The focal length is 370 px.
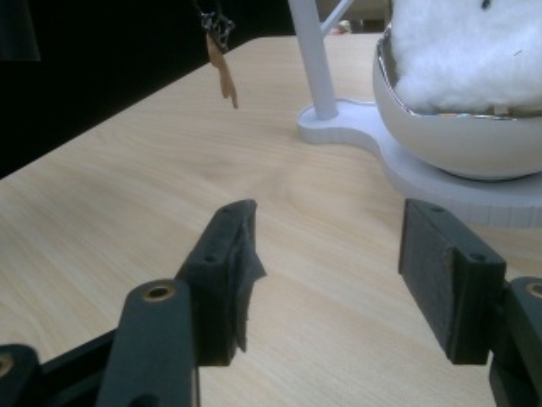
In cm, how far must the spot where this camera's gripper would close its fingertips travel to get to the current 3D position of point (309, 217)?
14.0

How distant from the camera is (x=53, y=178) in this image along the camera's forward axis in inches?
16.57

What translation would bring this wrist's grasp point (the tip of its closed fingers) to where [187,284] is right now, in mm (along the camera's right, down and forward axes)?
(-32, 7, -41)

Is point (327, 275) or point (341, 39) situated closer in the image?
point (327, 275)

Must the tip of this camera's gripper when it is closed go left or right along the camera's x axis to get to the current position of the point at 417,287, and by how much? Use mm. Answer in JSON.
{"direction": "right", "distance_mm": 22}

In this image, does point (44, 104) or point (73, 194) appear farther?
point (44, 104)

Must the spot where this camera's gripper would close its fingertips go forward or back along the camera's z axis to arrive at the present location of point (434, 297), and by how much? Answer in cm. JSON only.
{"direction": "back", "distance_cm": 2.9}

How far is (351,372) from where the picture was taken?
162 millimetres

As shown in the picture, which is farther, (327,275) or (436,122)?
(327,275)

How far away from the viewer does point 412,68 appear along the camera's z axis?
0.189 metres

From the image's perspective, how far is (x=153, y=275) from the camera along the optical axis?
0.253 metres

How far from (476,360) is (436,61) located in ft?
0.495

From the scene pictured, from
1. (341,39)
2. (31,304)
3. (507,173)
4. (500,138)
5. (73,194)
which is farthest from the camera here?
(341,39)

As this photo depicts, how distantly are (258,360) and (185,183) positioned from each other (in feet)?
0.638

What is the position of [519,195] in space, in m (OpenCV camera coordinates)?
(0.135, -0.004, 0.190)

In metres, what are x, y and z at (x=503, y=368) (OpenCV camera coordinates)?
(0.043, 0.031, 0.065)

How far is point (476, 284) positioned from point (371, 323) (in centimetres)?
11.7

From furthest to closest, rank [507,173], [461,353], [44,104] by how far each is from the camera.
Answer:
[44,104], [507,173], [461,353]

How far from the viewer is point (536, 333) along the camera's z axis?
5.4 centimetres

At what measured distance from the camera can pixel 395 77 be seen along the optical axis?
196mm

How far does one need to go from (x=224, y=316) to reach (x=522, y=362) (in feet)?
0.179

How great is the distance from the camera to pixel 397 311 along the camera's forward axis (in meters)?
0.178

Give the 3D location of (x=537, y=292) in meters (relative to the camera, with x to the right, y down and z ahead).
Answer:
(0.049, 0.016, 0.064)

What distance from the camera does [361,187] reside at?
0.851ft

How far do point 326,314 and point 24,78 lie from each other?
0.788m

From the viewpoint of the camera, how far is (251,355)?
0.606ft

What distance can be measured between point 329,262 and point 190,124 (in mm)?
289
